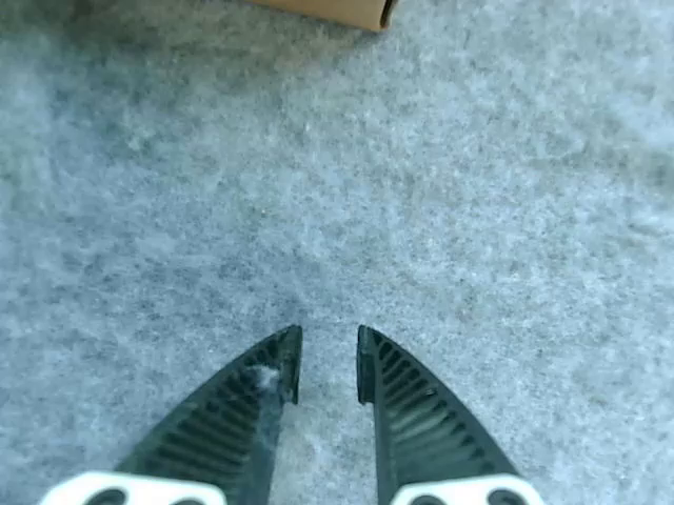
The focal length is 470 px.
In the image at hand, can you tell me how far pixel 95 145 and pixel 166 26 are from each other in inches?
1.56

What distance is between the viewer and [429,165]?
13.8 cm

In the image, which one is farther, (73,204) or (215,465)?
(73,204)

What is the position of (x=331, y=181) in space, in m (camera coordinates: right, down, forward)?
(-0.005, -0.020, 0.135)

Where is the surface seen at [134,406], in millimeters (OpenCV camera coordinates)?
(-56, 40, 123)

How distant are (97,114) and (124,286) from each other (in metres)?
0.048

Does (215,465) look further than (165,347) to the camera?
No

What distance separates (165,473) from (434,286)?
0.275ft

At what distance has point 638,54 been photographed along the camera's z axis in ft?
0.491

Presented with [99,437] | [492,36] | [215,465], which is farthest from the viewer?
[492,36]

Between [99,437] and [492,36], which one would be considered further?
[492,36]

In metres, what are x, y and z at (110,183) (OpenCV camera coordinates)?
(-0.065, -0.019, 0.129)

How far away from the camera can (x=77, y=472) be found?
0.120m

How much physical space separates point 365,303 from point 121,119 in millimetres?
84

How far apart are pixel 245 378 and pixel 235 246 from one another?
0.044 meters

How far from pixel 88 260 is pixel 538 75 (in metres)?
0.140

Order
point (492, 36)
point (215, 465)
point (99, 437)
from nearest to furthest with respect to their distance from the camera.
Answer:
point (215, 465)
point (99, 437)
point (492, 36)

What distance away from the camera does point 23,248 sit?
124 millimetres

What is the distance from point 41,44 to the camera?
131mm

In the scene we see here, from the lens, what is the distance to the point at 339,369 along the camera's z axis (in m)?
0.130

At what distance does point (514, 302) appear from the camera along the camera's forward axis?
137 millimetres

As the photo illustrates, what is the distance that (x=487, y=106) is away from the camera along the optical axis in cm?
14.2

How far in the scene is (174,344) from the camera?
0.413 feet
